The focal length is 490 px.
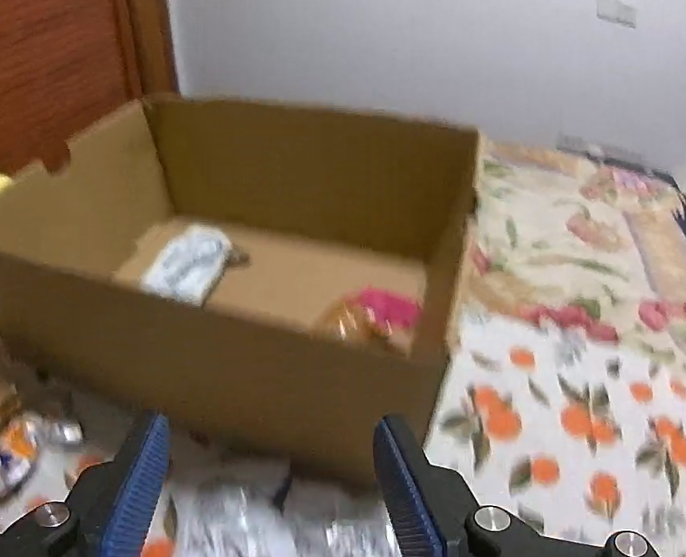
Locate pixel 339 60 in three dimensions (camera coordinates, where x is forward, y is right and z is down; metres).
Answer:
(1.969, 0.010, -0.936)

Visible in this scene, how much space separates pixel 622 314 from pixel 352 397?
2.510 feet

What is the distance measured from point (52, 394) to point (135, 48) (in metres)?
1.14

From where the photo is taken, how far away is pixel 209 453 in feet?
0.88

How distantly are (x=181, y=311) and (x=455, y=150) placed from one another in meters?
0.25

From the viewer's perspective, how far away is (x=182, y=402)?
0.819ft

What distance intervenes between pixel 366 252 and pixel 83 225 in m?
0.24

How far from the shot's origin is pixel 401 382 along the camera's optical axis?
18.3cm

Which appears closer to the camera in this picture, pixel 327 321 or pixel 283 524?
pixel 283 524

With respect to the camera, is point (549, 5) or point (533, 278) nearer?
point (533, 278)

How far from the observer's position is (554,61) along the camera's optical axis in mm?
1708

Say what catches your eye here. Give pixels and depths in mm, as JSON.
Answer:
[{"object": "floral bed", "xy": [586, 253], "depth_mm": 926}]

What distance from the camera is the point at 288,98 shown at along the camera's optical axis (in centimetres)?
214.1

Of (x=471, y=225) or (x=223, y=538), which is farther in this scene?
(x=471, y=225)

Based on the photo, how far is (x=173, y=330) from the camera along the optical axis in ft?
0.68

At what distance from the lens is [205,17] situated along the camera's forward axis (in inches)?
77.76

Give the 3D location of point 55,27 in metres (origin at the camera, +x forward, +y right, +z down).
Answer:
(0.860, -0.621, -0.579)

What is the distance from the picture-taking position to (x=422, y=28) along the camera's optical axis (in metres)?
1.79
